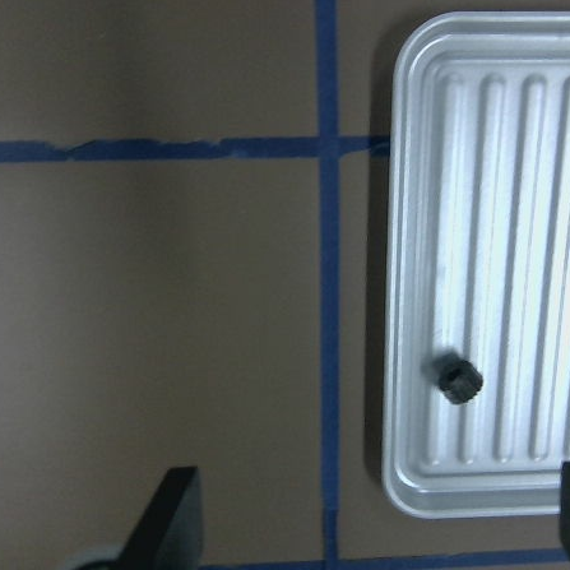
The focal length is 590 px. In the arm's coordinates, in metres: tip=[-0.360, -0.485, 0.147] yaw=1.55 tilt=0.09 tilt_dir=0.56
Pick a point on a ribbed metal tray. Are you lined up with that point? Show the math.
Ribbed metal tray: at (547, 129)
Where the gripper would land: (341, 321)
Offset right in the image ≈ 0.103 m
Offset up in the image ≈ 0.095 m
Image right, in the arm's axes = (cos(yaw), sin(yaw)) = (cos(1.55), sin(1.55)) = (0.021, 1.000)
Image up, in the arm's axes = (-sin(yaw), cos(yaw)) = (-1.000, 0.021)
Move = offset right × image right + offset up × image up = 0.103 × (0.021, 1.000) + 0.095 × (-1.000, 0.021) = (-0.093, 0.105) m
Goal = tip + move = (-0.360, -0.485) + (-0.093, 0.105) = (-0.453, -0.380) m
Length of the move = √((-0.093)² + 0.105²) = 0.140 m
Lined up (within 0.02 m)? 0.140 ≥ 0.02, so no
